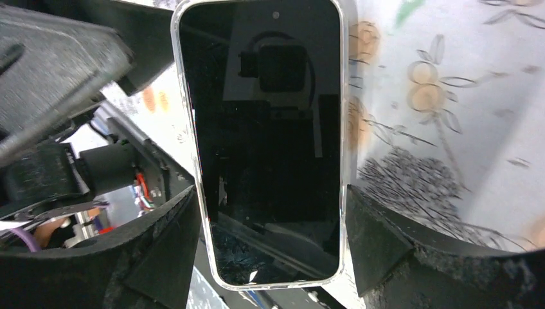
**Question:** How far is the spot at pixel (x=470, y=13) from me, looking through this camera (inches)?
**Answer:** 3.7

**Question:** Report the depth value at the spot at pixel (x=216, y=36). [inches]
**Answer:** 4.7

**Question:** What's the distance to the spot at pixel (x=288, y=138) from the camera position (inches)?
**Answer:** 5.2

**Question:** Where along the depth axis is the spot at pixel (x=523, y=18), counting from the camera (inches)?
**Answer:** 3.4

